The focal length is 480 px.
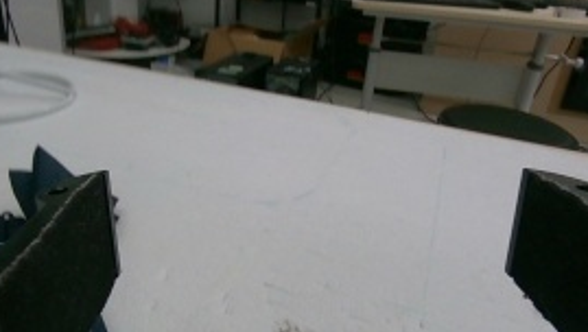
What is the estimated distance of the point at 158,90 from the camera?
0.449 m

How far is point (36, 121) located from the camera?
35.2 centimetres

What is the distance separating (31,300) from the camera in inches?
2.54

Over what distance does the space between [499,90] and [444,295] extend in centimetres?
182.4

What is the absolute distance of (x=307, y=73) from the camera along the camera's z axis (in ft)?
6.352

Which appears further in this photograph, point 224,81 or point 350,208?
point 224,81

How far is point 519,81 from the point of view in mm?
1820

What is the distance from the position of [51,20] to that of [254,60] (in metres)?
0.948

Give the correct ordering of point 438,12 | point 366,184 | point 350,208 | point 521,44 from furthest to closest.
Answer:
point 521,44, point 438,12, point 366,184, point 350,208

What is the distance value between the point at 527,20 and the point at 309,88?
0.861m

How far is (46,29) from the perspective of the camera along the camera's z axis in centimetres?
204.8

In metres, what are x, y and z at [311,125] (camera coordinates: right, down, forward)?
(0.014, -0.033, 0.398)

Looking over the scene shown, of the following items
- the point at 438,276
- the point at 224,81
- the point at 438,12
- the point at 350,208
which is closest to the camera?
the point at 438,276

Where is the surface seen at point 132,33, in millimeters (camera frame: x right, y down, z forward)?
(-1065, -868, 3069)

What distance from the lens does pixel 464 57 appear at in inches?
103.48

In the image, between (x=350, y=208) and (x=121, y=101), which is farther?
(x=121, y=101)

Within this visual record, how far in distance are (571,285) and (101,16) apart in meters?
3.435

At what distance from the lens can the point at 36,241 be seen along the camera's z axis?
6.7cm

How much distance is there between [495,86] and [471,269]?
1791 mm

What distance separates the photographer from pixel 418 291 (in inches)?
8.39

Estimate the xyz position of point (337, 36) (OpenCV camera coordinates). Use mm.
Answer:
(262, -798, 2965)

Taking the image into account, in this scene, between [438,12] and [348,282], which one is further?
[438,12]

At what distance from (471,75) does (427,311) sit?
182.0 cm
